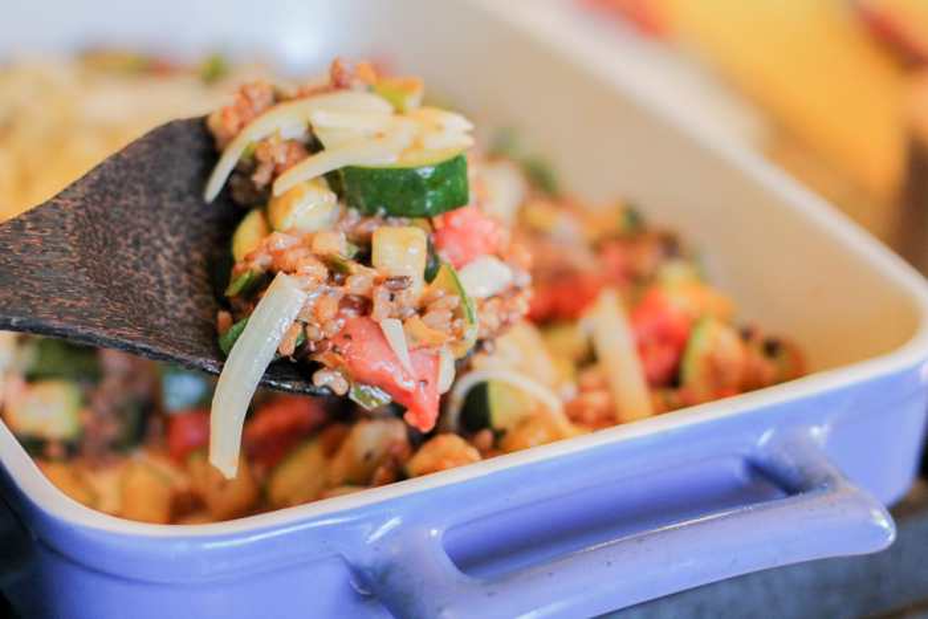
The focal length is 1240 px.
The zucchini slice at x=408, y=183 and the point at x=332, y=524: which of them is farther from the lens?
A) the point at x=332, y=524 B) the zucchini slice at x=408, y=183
B)
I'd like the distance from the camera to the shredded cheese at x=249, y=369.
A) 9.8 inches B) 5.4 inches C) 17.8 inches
A)
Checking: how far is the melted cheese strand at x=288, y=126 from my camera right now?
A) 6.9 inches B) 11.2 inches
B)
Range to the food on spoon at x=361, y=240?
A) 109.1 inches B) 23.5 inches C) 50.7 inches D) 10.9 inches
D)
